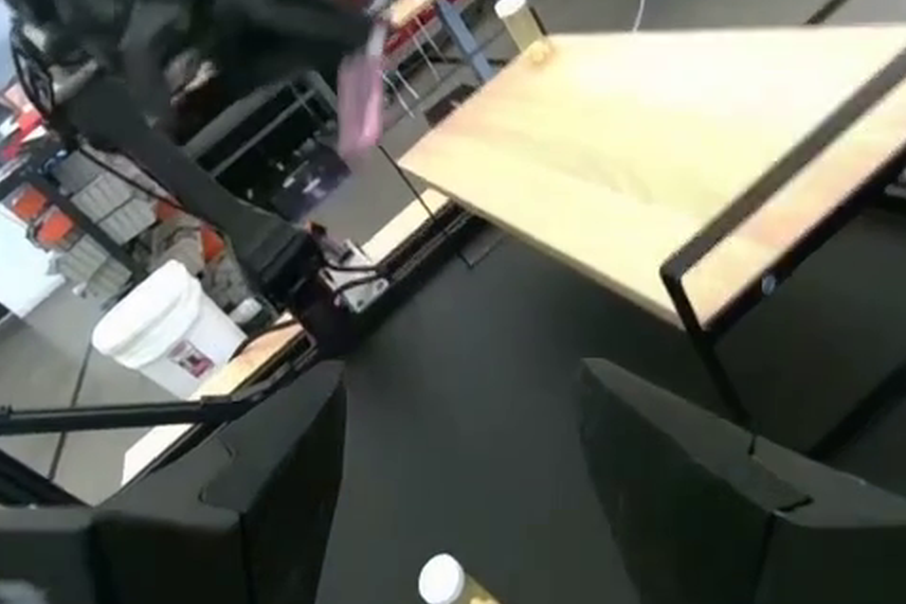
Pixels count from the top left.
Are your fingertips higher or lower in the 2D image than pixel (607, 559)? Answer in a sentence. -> In the 2D image, the fingertips appear higher than pixel (607, 559).
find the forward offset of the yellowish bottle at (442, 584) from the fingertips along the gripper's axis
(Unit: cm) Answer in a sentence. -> To be level with the yellowish bottle at (442, 584), the gripper must still advance 16.1 cm.
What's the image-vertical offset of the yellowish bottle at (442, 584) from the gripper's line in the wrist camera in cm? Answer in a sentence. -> Seen from the wrist camera, the yellowish bottle at (442, 584) sits off the gripper axis vertically, at 22.1 cm down.
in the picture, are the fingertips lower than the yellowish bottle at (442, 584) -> No.
